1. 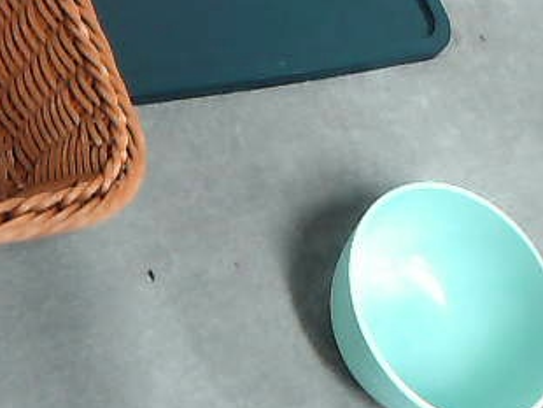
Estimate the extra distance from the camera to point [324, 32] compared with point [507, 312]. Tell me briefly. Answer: By about 75 mm.
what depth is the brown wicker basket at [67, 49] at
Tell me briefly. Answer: Approximately 329 mm.
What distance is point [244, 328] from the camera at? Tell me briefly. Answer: Around 364 mm.
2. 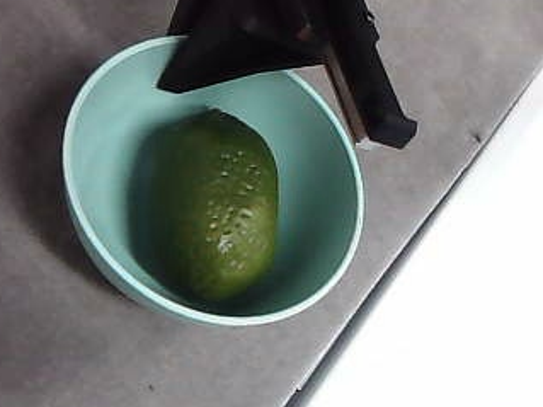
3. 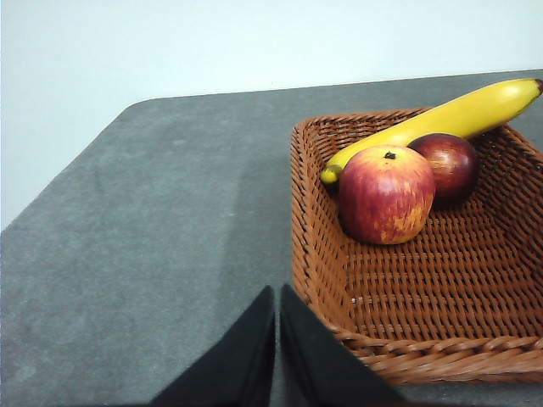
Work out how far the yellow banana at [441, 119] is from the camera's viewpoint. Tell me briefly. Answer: 343 mm, roughly.
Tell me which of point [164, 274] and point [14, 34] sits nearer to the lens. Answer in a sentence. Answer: Point [164, 274] is closer.
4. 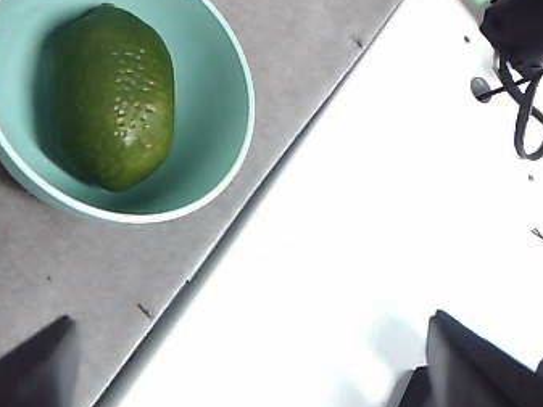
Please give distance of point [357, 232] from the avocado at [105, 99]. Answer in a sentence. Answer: My estimate is 176 mm.
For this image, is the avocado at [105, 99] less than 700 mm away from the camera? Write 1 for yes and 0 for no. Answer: 1
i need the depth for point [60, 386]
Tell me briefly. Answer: 112 mm or so.
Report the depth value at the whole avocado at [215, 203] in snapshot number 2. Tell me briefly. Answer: 301 mm or so.
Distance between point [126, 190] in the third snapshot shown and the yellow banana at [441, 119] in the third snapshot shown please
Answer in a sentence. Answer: My estimate is 327 mm.
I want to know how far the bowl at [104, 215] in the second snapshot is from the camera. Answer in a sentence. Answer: I'd say 330 mm.
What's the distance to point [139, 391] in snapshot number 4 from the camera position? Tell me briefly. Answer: Depth: 324 mm.
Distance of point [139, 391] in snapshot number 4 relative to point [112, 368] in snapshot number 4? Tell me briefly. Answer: Approximately 16 mm.
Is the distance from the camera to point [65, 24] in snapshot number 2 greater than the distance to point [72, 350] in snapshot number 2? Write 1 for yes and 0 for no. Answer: 1
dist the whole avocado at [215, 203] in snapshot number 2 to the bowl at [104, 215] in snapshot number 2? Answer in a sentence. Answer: It's about 55 mm.
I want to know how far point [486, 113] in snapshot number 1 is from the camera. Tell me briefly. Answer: About 507 mm.
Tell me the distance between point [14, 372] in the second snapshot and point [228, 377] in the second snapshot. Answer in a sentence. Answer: That's roughly 84 mm.
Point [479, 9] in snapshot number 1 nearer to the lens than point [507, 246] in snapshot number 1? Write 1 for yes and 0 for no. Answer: 0
